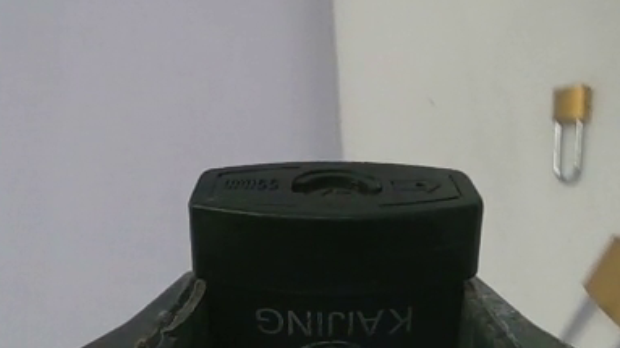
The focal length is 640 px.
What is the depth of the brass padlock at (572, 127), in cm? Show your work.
Physical size ≈ 7.2 cm
Edge pixels: (572, 86), (572, 182)
Apparent size = 182 - 86 = 96 px
Depth = focal length * physical size / apparent size = 640 * 7.2 / 96 = 48.0 cm
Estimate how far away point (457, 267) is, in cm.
12.5
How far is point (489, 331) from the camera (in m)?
0.109
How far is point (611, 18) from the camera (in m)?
0.463
